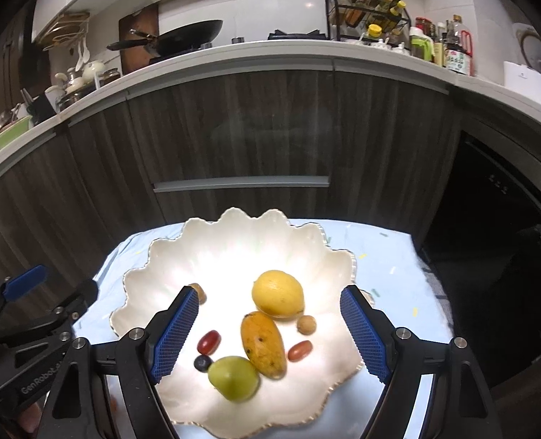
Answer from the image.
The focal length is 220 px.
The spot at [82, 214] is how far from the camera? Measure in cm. Approximately 68.6 cm.
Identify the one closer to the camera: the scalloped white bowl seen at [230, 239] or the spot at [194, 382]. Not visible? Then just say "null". I'd say the spot at [194, 382].
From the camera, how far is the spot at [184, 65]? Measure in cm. I'd estimate 42.4 cm.
